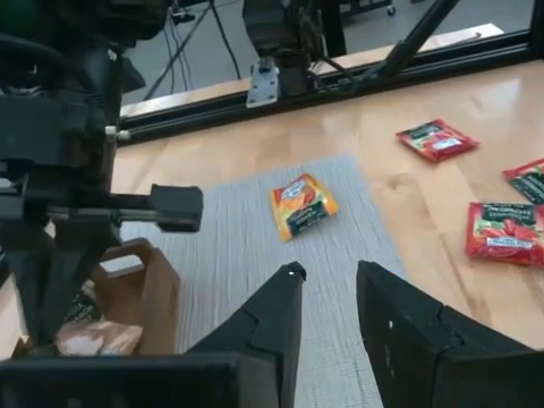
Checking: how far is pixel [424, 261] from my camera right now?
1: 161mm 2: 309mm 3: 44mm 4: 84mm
2
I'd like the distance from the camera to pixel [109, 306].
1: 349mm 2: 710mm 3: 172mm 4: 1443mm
1
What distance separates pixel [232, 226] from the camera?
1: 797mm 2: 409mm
2
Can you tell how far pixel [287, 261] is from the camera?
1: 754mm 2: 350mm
2
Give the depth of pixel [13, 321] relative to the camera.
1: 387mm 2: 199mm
1
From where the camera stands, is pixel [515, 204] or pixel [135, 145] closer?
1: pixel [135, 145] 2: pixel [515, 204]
2
